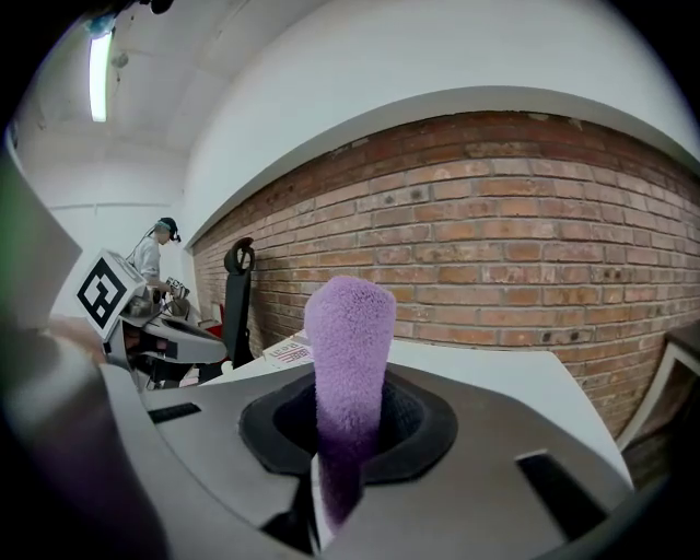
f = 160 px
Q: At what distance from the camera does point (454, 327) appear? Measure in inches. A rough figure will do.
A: 17
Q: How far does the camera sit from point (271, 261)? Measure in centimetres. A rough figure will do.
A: 81
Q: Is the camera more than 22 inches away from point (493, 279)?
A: nope
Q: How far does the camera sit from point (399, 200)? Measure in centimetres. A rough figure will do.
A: 47
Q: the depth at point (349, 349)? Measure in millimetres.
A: 65
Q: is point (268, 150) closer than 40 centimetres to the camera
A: nope
